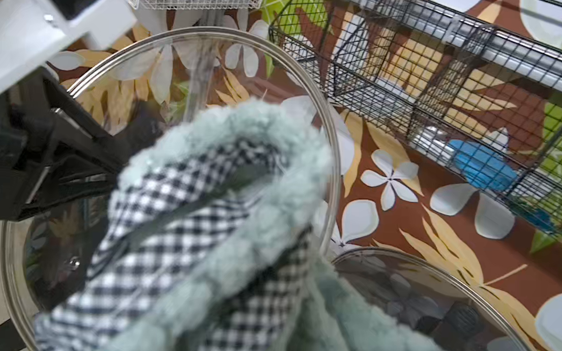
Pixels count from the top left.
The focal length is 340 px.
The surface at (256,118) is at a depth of 7.1 cm.
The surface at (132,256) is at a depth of 6.0 cm.
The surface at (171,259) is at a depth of 5.9 cm.
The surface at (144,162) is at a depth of 6.8 cm.
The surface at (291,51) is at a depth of 67.9 cm.
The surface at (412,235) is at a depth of 63.2 cm.
